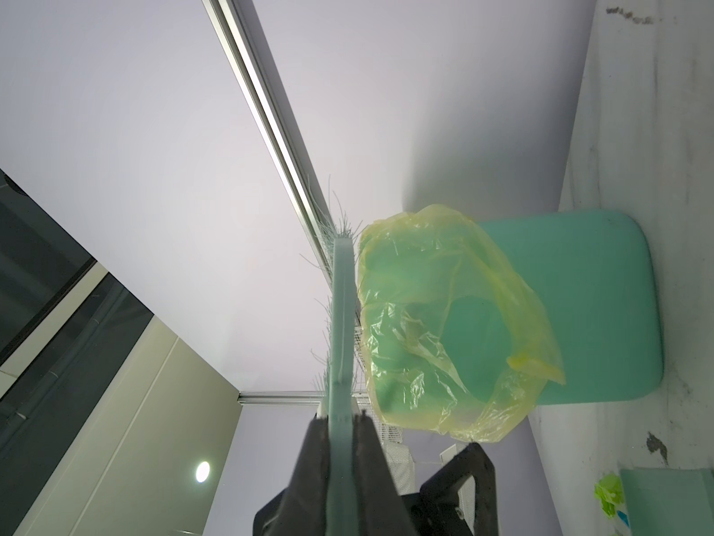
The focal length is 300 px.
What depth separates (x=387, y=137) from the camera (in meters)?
0.443

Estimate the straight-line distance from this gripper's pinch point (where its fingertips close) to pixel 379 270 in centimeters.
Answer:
22.2

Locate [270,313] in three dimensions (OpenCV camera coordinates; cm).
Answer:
(-21.7, 10.6, 74.1)

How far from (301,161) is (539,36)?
0.334 metres

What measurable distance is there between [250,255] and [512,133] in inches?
19.47

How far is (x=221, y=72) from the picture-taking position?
1.248 ft

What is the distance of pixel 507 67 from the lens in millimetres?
374

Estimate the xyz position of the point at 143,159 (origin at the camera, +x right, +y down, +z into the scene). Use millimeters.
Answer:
(-358, -170, 479)

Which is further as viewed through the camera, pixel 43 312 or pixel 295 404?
pixel 43 312

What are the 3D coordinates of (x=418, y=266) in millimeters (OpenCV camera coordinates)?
(58, -2, 293)

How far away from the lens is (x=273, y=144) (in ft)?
1.386

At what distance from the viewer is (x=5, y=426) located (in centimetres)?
133.1

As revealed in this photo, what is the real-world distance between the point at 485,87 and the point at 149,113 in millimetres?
475

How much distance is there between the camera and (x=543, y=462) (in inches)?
29.33

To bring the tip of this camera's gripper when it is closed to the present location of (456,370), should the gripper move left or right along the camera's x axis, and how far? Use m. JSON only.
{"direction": "right", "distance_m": 0.097}

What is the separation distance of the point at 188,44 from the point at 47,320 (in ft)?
5.531

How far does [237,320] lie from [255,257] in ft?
0.805

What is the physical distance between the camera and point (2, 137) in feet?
1.538

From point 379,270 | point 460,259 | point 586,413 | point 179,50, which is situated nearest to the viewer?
point 460,259

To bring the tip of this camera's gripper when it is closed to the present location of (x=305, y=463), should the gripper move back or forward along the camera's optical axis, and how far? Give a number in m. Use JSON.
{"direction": "back", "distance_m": 0.022}

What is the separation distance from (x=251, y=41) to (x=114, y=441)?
6.822 feet

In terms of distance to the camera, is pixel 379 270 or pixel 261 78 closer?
pixel 379 270

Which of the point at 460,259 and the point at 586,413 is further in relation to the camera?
the point at 586,413

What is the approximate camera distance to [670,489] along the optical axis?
30.5 cm

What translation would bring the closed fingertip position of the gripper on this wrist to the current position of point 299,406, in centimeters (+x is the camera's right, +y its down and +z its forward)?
(-19.3, 39.4, 93.5)

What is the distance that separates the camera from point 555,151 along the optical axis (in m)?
0.436

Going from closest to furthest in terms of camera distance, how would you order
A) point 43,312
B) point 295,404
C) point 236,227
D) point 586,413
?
point 586,413
point 236,227
point 295,404
point 43,312
